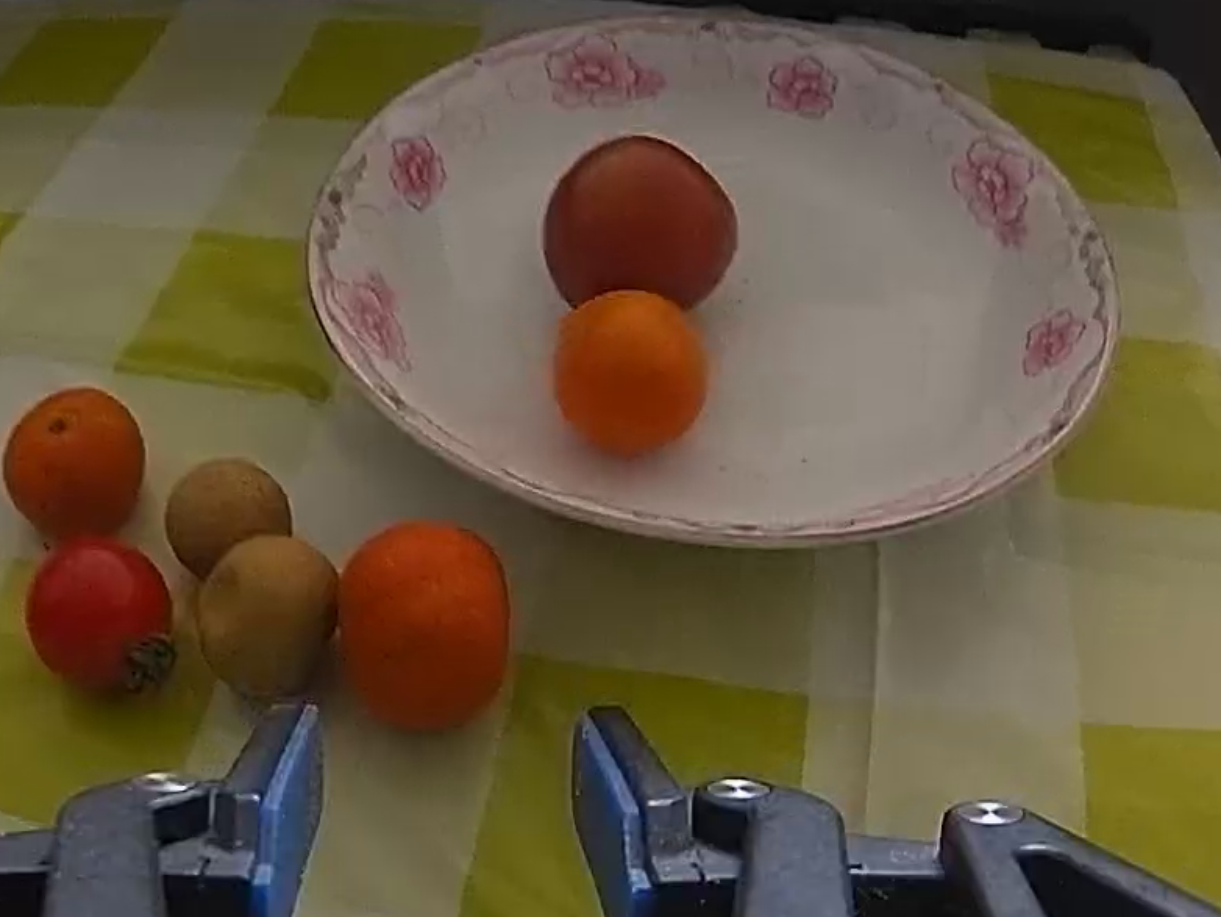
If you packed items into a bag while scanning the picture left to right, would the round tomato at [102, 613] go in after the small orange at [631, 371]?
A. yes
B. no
B
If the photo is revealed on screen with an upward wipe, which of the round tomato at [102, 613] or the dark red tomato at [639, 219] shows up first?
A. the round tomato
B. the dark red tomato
A
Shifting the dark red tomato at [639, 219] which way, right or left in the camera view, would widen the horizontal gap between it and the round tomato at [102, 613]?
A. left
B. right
B
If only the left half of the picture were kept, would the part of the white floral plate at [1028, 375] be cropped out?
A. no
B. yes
B
